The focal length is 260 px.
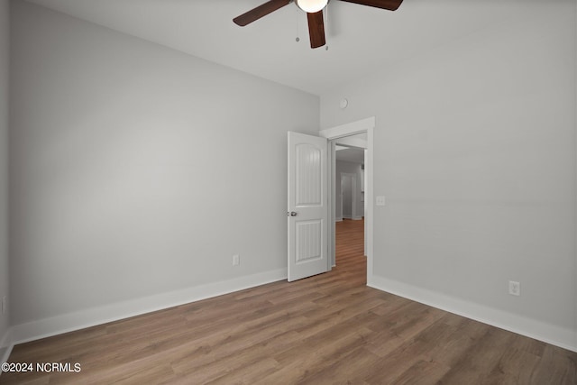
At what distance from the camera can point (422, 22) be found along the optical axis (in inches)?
94.7

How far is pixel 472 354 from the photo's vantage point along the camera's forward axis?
196cm

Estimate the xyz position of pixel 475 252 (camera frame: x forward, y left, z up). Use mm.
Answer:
(2549, -1812, -576)

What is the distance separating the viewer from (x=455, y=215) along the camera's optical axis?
8.81 ft

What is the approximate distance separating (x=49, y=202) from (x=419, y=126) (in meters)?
3.71

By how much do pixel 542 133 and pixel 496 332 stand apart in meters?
1.72

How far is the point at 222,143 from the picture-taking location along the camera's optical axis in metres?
3.21

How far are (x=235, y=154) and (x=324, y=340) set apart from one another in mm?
2264

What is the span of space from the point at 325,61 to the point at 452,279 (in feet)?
9.15

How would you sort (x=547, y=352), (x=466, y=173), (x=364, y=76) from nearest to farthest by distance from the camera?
1. (x=547, y=352)
2. (x=466, y=173)
3. (x=364, y=76)

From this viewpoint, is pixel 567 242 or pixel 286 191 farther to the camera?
pixel 286 191

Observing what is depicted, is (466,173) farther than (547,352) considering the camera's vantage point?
Yes

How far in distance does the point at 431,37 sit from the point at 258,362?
130 inches

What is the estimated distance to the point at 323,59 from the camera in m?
3.08

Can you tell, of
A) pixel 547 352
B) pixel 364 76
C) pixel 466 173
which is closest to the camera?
pixel 547 352

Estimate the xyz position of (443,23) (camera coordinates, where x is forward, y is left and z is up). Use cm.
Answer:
(244, -143, 156)

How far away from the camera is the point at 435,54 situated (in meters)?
2.85

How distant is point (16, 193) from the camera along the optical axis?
6.97 feet

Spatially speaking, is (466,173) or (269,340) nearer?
(269,340)

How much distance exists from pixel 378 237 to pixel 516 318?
1.47 metres

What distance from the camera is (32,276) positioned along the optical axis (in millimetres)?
2182

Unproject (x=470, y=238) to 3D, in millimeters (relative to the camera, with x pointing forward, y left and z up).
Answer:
(2584, -1784, -452)

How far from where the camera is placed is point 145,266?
106 inches
